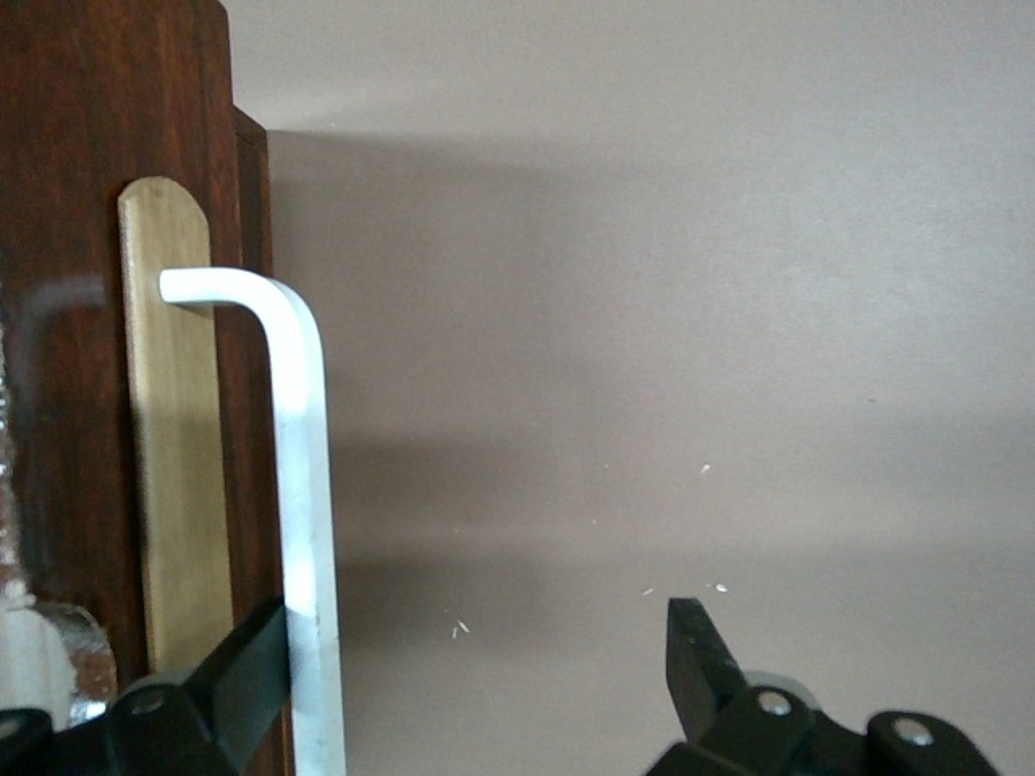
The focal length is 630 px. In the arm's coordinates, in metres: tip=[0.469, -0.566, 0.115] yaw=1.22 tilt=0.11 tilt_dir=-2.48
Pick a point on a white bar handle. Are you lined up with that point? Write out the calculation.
White bar handle: pixel (293, 338)
Where the gripper would land: (527, 521)
Error right in the image ≈ -0.034 m
Error up in the image ≈ 0.076 m
Image right, in the arm's axes = (cos(yaw), sin(yaw)) = (cos(1.22), sin(1.22)) = (0.344, 0.939)
Image up, in the arm's axes = (-sin(yaw), cos(yaw)) = (-0.939, 0.344)
Move = error right · image right + error up · image up = -0.034 · (0.344, 0.939) + 0.076 · (-0.939, 0.344) = (-0.083, -0.006) m
Goal = tip + move = (0.469, -0.566) + (-0.083, -0.006) = (0.386, -0.572) m
Length of the move = √((-0.083)² + (-0.006)²) = 0.083 m
Lined up (within 0.02 m)? 0.083 ≥ 0.02, so no
